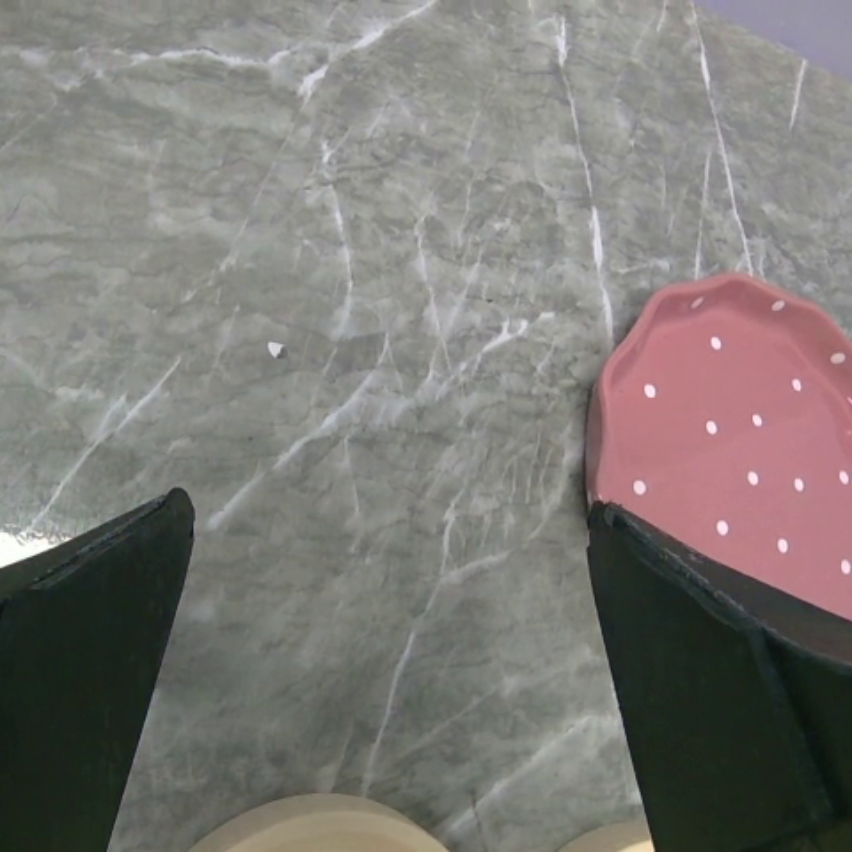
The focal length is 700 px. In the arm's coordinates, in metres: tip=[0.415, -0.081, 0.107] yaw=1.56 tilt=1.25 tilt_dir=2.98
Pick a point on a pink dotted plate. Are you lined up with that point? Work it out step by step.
Pink dotted plate: pixel (746, 430)
Spot straight below the gripper: (284, 566)
Gap right in the picture ~ 0.204 m
Gap up in the picture ~ 0.073 m
Picture right, in the arm's axes = (cos(yaw), sin(yaw)) = (cos(1.56), sin(1.56)) = (0.011, 1.000)
Picture up, in the arm's axes = (-sin(yaw), cos(yaw)) = (-1.000, 0.011)
Move = gap right * picture right + gap up * picture up = 0.204 * (0.011, 1.000) + 0.073 * (-1.000, 0.011) = (-0.071, 0.205) m
Target = tip + move = (0.415, -0.081) + (-0.071, 0.205) = (0.344, 0.124) m
Distance to move = sqrt((-0.071)**2 + 0.205**2) = 0.217 m
Lined up (within 0.02 m)? 0.217 >= 0.02, so no
